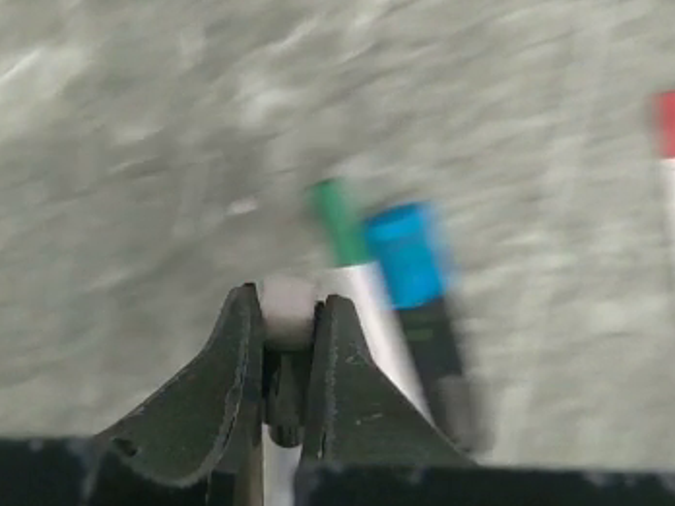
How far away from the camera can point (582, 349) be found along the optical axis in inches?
13.56

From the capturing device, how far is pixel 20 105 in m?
0.218

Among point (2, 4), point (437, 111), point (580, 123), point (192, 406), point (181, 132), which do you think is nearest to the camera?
point (192, 406)

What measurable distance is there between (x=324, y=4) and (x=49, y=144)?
0.105 m

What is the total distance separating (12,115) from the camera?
218 mm

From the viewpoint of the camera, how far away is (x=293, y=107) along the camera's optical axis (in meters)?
0.260

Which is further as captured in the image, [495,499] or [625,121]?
[625,121]

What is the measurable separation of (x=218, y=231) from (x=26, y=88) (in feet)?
0.243

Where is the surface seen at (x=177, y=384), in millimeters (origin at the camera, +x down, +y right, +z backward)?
(17, -20, -98)

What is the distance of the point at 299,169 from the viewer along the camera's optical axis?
0.264 metres

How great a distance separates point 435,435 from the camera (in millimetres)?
83

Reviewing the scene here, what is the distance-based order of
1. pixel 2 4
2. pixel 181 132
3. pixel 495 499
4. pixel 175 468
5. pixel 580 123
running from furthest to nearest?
pixel 580 123 → pixel 181 132 → pixel 2 4 → pixel 175 468 → pixel 495 499

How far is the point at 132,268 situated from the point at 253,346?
5.47 inches

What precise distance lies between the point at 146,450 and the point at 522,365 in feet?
0.888

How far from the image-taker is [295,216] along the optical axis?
0.872 ft

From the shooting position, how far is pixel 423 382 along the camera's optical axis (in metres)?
0.287

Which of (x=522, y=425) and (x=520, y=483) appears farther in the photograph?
(x=522, y=425)

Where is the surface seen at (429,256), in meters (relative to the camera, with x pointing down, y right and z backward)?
(0.001, 0.033, -0.274)

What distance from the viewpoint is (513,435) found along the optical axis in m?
0.330

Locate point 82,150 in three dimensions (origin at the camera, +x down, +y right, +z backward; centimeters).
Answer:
(-3.1, -7.7, -22.8)

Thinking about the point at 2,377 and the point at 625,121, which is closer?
the point at 2,377

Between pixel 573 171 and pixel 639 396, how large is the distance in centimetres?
11.9

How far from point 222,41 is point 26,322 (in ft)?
0.351
